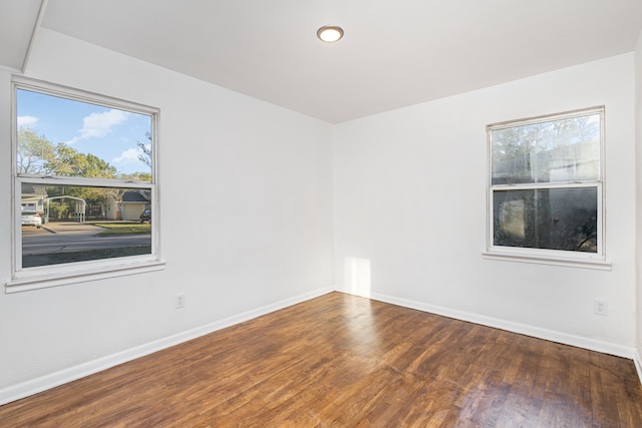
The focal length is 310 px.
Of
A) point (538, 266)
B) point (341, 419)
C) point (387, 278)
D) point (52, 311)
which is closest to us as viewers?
point (341, 419)

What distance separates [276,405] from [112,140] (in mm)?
2471

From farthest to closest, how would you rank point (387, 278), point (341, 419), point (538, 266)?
point (387, 278)
point (538, 266)
point (341, 419)

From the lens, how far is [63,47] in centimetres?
225

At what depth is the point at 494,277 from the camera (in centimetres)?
325

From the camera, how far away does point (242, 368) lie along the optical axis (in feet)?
8.02

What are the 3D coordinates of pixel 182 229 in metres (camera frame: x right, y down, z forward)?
(-1.34, 0.14, 2.94)

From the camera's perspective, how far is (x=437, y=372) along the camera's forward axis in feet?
7.78

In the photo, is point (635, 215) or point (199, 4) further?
point (635, 215)

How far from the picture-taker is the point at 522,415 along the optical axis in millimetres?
1886

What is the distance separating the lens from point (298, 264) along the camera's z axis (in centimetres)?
413

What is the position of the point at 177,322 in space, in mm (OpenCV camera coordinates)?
(-1366, 1028, 2896)

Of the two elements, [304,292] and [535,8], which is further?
[304,292]

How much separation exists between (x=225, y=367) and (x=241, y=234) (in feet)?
4.64

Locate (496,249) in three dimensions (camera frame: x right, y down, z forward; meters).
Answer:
(1.89, 0.38, 3.30)

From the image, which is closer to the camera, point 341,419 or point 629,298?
point 341,419

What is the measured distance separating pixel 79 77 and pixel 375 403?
10.5ft

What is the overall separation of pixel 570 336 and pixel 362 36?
321 centimetres

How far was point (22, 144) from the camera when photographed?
2170mm

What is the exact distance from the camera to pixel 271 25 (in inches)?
84.4

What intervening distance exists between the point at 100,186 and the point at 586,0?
12.1 ft

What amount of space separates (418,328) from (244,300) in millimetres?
1935

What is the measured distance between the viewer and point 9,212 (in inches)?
81.6
